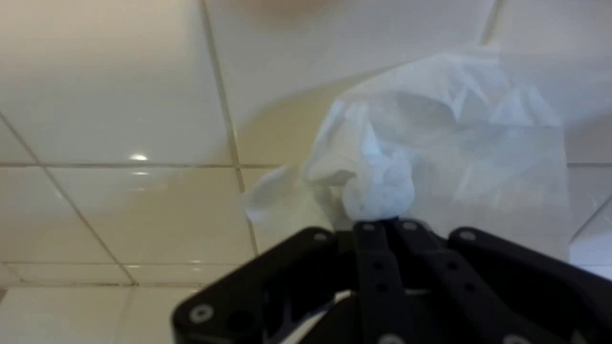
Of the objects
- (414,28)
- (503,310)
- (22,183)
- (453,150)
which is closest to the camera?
(503,310)

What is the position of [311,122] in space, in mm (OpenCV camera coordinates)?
(2, -25, 171)

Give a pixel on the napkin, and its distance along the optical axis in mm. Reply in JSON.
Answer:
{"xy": [444, 157], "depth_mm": 162}

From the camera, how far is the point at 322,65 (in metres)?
0.149

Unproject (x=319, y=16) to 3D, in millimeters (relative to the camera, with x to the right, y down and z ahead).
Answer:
(5, -60, 135)

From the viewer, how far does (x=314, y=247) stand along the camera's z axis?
0.113m

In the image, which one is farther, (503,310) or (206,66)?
(206,66)

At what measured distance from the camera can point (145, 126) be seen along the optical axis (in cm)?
17.5

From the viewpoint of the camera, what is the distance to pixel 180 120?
172 millimetres

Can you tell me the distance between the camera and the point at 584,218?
8.75 inches

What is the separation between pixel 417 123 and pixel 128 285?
278 mm

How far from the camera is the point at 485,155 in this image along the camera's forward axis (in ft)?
0.545

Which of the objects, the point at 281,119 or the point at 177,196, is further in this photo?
the point at 177,196

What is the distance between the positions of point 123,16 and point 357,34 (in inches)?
3.61

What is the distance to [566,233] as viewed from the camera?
226 mm

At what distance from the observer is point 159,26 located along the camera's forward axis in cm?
13.9

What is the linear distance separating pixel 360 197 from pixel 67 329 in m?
0.285

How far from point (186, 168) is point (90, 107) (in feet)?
0.178
